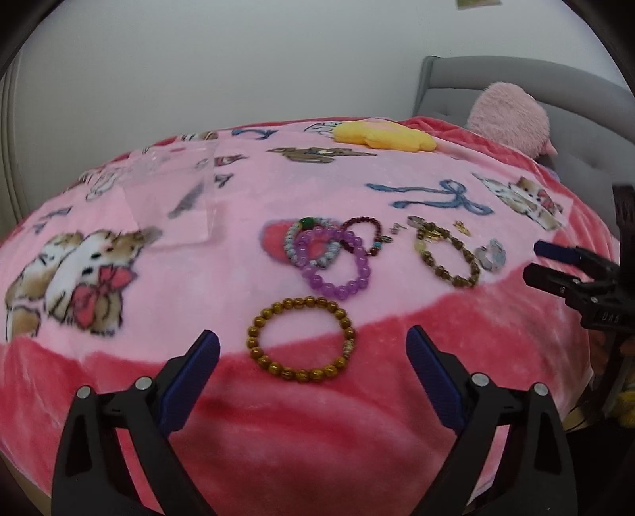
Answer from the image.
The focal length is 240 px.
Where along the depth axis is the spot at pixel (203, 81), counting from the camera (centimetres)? 92.6 cm.
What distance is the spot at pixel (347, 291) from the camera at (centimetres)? 17.1 cm.
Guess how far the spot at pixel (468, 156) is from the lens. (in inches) 22.4 in.
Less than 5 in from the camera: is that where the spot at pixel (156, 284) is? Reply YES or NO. NO.
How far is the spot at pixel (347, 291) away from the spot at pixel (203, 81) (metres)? 1.411 m.
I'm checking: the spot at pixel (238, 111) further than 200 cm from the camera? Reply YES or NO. NO.
